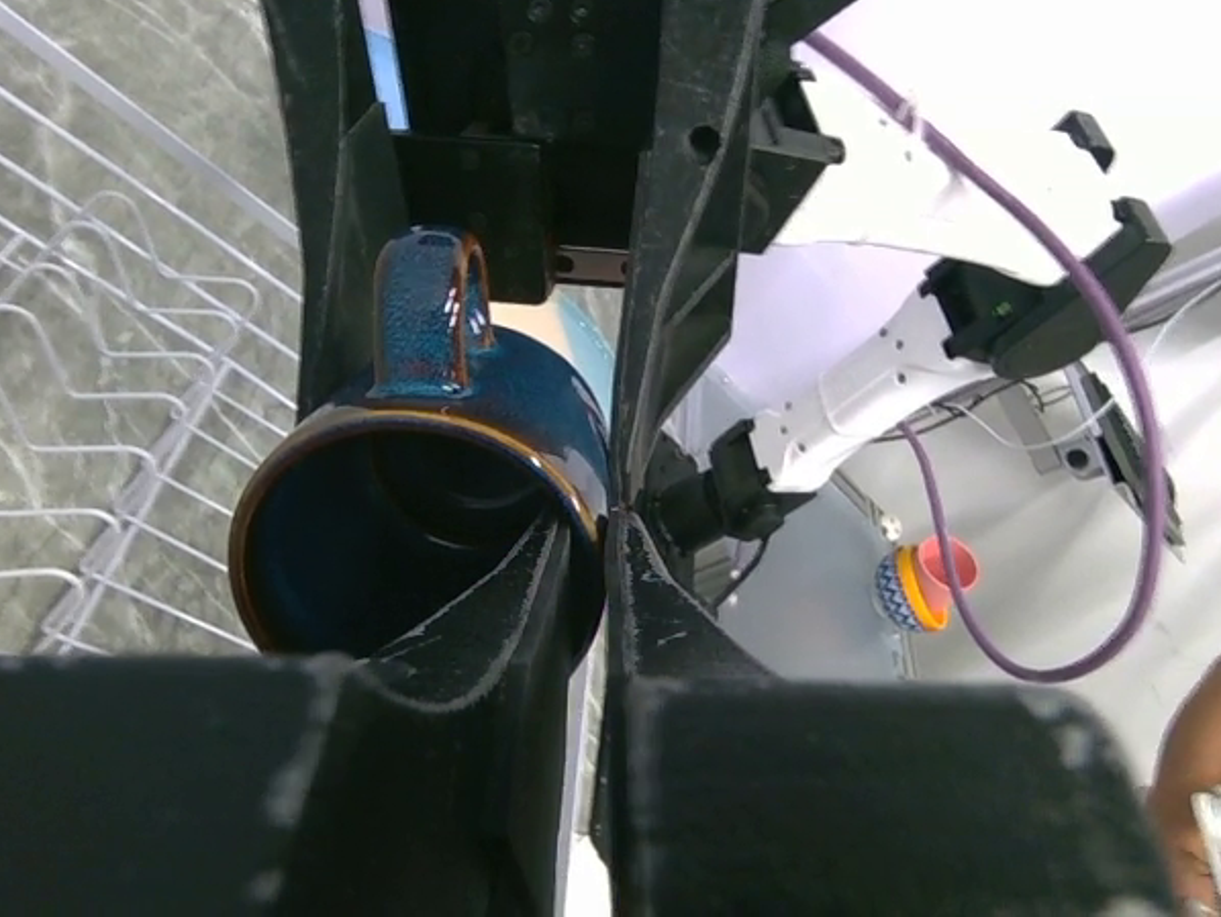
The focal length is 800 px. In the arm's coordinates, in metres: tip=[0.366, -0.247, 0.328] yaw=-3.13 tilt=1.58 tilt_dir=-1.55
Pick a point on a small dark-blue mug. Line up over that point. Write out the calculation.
Small dark-blue mug: pixel (405, 489)
Spot straight below the gripper: (48, 821)
Offset right in the image ≈ -0.018 m, after correcting for the viewing angle (in raw pixels, the point is right of the landing spot)
Offset up in the image ≈ 0.021 m
Image right, in the arm's axes = (cos(yaw), sin(yaw)) = (cos(-3.13), sin(-3.13)) = (-1.000, -0.012)
Image up, in the arm's axes = (-sin(yaw), cos(yaw)) = (0.012, -1.000)
Move = offset right × image right + offset up × image up = -0.018 × (-1.000, -0.012) + 0.021 × (0.012, -1.000) = (0.018, -0.021) m
Goal = tip + move = (0.366, -0.247) + (0.018, -0.021) = (0.384, -0.268) m
Length of the move = √(0.018² + (-0.021)²) = 0.028 m
Already lined up (within 0.02 m)? 0.028 ≥ 0.02, so no
